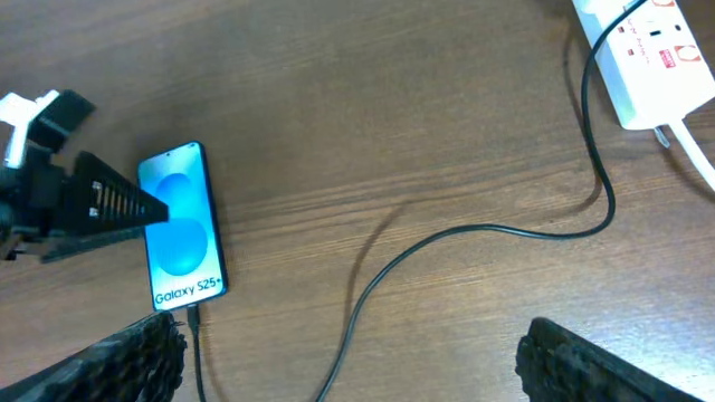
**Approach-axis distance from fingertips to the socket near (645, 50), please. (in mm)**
~249 mm

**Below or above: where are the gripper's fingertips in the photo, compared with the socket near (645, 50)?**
below

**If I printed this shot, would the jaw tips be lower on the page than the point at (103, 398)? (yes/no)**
no

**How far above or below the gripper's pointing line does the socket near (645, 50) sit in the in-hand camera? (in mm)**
up: 60 mm

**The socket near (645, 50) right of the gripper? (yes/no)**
yes

